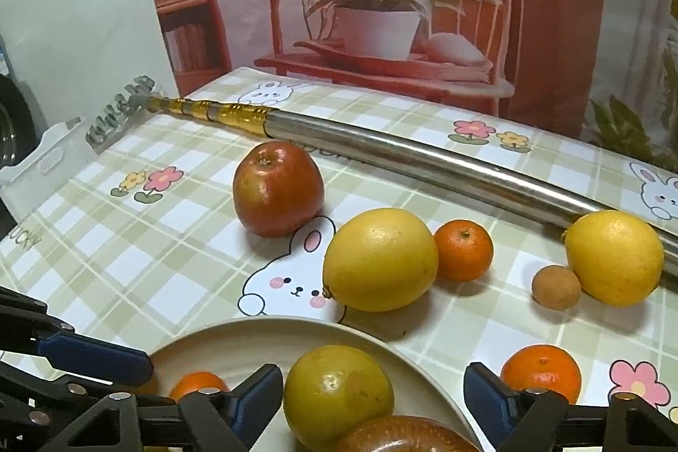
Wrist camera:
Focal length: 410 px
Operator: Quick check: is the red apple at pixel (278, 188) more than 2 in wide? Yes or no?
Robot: yes
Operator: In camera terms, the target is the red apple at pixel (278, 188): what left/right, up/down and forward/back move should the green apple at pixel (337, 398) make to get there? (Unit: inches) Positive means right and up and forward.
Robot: -1.8, 3.9, 3.7
